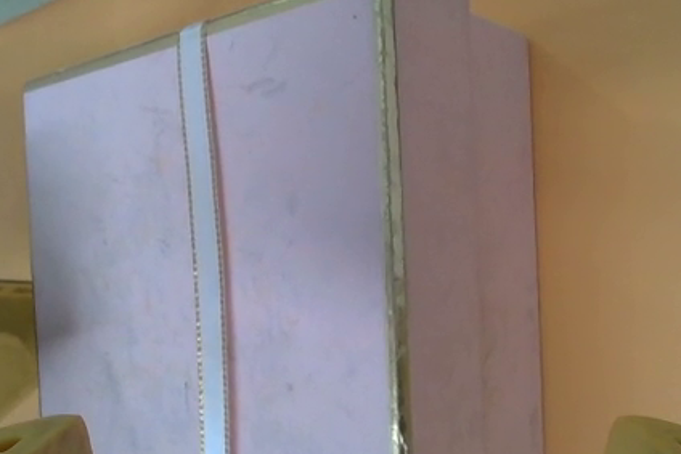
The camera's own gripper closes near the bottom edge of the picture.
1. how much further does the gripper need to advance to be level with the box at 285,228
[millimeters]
48 millimeters
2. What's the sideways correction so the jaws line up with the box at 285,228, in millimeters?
13 millimeters to the left
